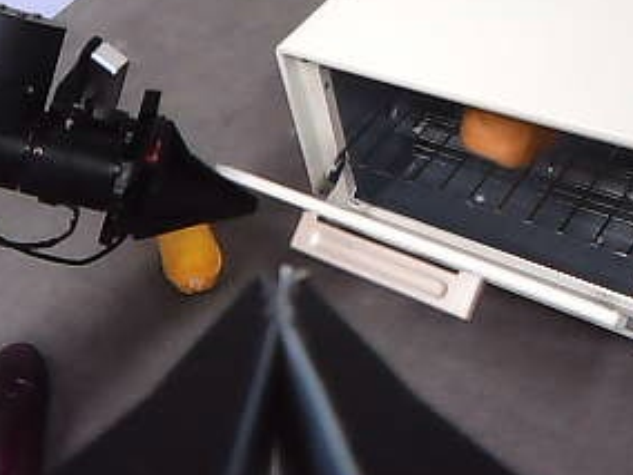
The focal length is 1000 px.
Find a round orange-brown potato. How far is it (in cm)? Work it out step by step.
Location: (511, 134)
Opposite edges: (460, 129), (537, 151)
Size in pixels = √((537 - 460)² + (151 - 129)²) = 80 px
Real size ≈ 5.3 cm
Depth = focal length × real size / size in pixels = 1000 × 5.3 / 80 = 66.2 cm
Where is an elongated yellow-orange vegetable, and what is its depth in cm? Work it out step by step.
Location: (190, 259)
Opposite edges: (164, 269), (224, 252)
Size in pixels = √((224 - 164)² + (269 - 252)²) = 62 px
Real size ≈ 5.0 cm
Depth = focal length × real size / size in pixels = 1000 × 5.0 / 62 = 80.6 cm
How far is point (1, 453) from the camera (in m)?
0.699
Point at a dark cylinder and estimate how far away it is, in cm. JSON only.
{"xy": [18, 389], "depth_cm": 73.4}
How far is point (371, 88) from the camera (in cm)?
76.7
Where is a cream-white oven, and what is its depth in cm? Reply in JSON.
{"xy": [607, 12], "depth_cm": 67.7}
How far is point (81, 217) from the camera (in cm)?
93.0
